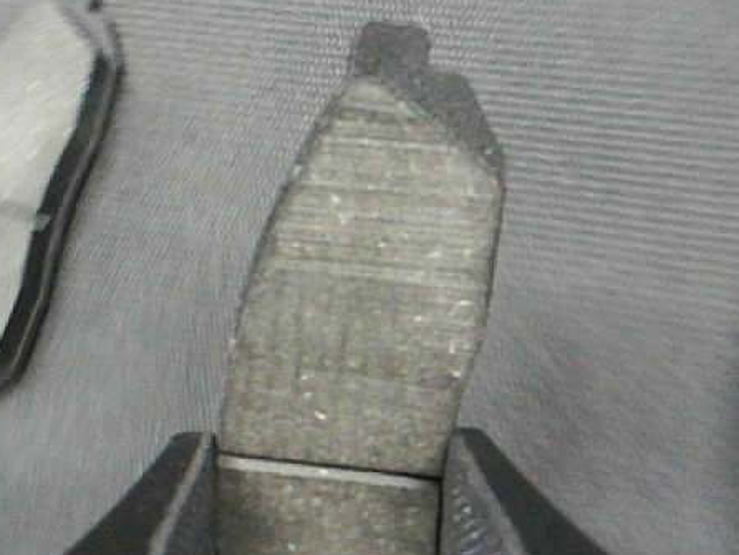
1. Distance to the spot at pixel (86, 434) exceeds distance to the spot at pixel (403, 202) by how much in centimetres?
From the camera, the spot at pixel (86, 434) is more distant than the spot at pixel (403, 202) by 9.8 cm.
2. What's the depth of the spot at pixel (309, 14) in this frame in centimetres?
The spot at pixel (309, 14) sits 20.8 cm from the camera.
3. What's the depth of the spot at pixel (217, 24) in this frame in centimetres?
From the viewpoint of this photo, the spot at pixel (217, 24) is 21.3 cm away.
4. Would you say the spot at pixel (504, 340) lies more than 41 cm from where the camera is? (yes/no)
No
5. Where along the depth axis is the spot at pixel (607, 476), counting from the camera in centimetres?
The z-distance from the camera to the spot at pixel (607, 476) is 18.1 cm.
